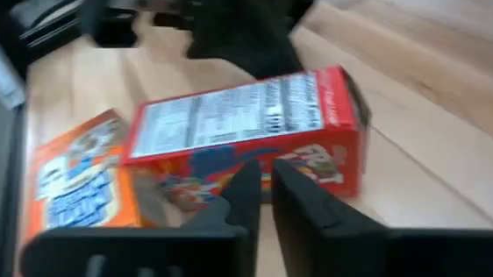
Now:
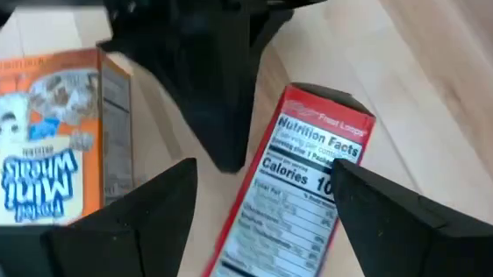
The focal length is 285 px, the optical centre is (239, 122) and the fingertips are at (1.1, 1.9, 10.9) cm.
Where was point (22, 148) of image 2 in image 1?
[63, 188]
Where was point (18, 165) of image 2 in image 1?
[58, 200]
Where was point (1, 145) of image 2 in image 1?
[47, 193]
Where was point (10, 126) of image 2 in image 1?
[54, 178]
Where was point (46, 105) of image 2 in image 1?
[81, 153]
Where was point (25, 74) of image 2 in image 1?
[62, 143]
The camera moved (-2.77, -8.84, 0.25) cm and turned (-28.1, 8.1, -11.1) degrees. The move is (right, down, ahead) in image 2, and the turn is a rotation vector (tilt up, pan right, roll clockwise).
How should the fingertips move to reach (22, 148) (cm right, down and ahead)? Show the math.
Same point in image 1: (63, 188)
Lens distortion: small
With the camera's turn undone = (63, 188) rotated by (28.1, -8.1, 11.1) degrees = (-4, -1)
Shift in y = -1 - 148 = -149 px
Pixels from centre = -1 - 122 = -123 px
Depth = (focal length * move down - pixels from centre * move ahead) / shift = (285 * (-8.84) - (-123) * 0.25) / (-149) = (-2519.4 - (-30.75)) / (-149) = -2488.65 / (-149) = 16.7 cm
Right of the camera: about -12.9 cm
Down from the camera: about 1.5 cm
From the fingertips = (right, down, depth) - fingertips = (-12.9, 1.5, 16.7) - (1.1, 1.9, 10.9) = (-14.0, -0.4, 5.8) cm
Is that point where the fingertips would close? no
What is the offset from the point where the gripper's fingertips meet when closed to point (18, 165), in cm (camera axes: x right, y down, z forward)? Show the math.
Same point in image 1: (58, 200)
Lens distortion: small
With the camera's turn undone = (58, 200) rotated by (28.1, -8.1, 11.1) degrees = (-8, 13)
Shift in y = 13 - 165 = -152 px
Pixels from centre = 13 - 122 = -109 px
Depth = (focal length * move down - pixels from centre * move ahead) / shift = (285 * (-8.84) - (-109) * 0.25) / (-152) = (-2519.4 - (-27.25)) / (-152) = -2492.15 / (-152) = 16.4 cm
Right of the camera: about -12.9 cm
Down from the camera: about 2.5 cm
From the fingertips = (right, down, depth) - fingertips = (-12.9, 2.5, 16.4) - (1.1, 1.9, 10.9) = (-14.0, 0.6, 5.5) cm
Is that point where the fingertips would close? no
